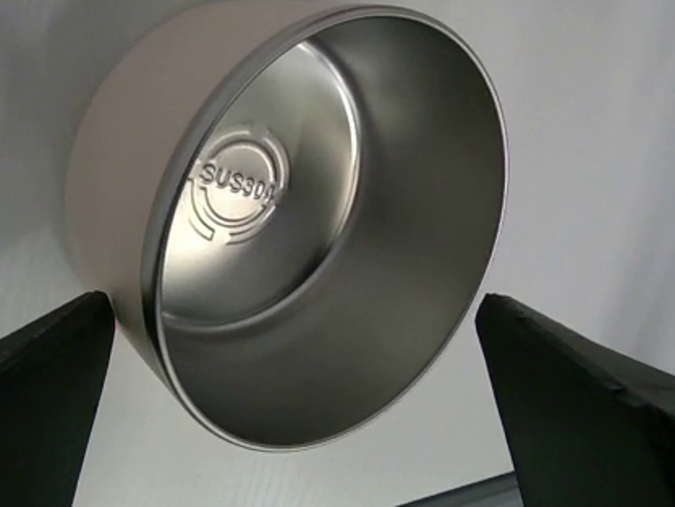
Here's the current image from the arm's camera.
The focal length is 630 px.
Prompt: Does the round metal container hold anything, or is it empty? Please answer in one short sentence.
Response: The round metal container is empty.

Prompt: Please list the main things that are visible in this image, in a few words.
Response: Round container, pale surface, two dark gripper fingers

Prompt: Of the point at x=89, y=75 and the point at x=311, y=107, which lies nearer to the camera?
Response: The point at x=89, y=75.

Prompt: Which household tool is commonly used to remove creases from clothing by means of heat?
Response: A clothes iron

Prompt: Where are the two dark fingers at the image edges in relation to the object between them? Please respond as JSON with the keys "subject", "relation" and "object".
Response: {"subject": "two dark gripper fingers", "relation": "on either side of", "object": "round metal container"}

